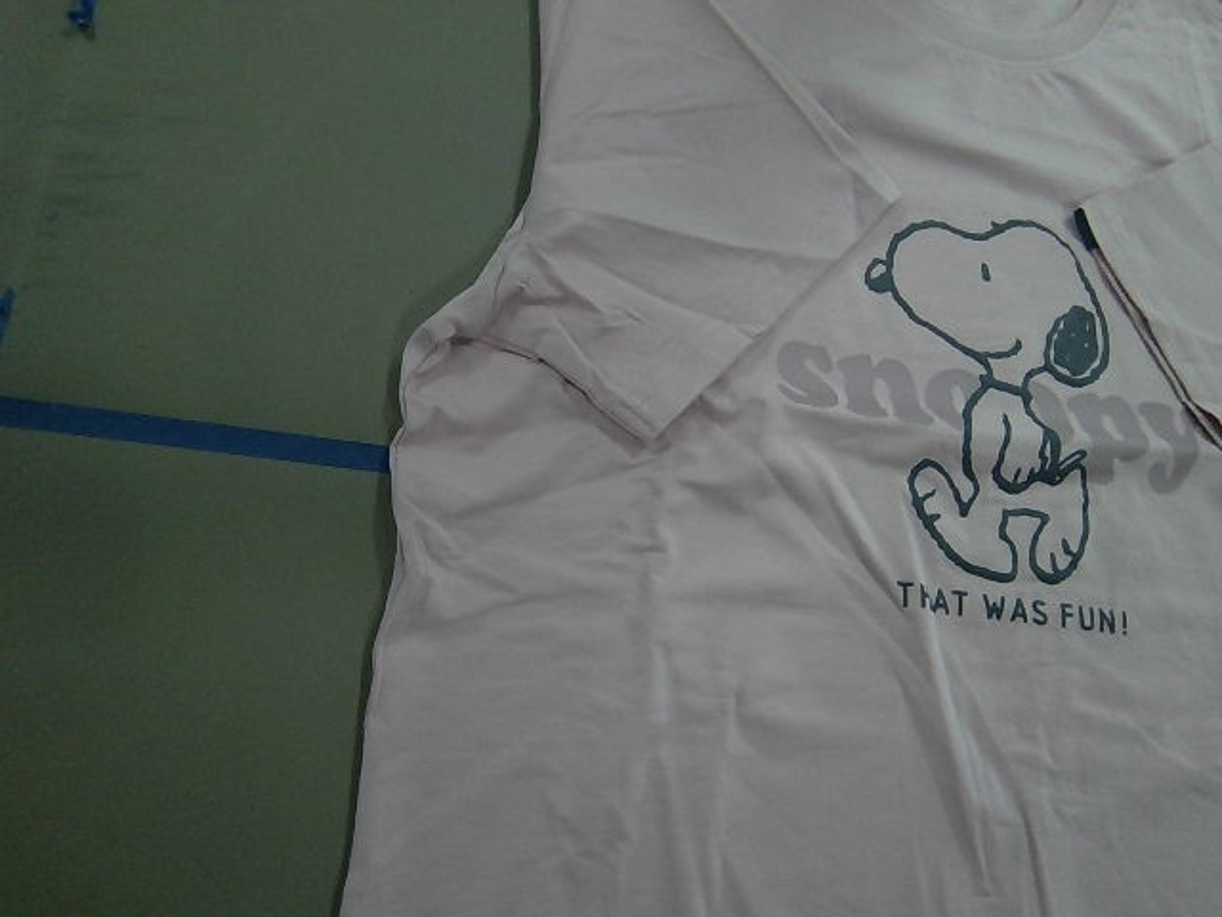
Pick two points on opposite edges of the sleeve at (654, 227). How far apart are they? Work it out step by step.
True size ≈ 12.8 cm
Endpoints: (540, 113), (760, 333)
Size in the image = √((760 − 540)² + (333 − 113)²) = 311 px
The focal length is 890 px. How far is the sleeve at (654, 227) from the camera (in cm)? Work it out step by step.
Distance from the camera = focal length × true size ÷ size in the image = 890 × 12.8 ÷ 311 = 36.6 cm
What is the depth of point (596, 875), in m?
0.300
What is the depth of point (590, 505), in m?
0.330
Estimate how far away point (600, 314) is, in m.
0.349
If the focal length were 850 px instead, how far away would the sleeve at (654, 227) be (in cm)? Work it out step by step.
Distance from the camera = focal length × true size ÷ size in the image = 850 × 12.8 ÷ 311 = 35.0 cm
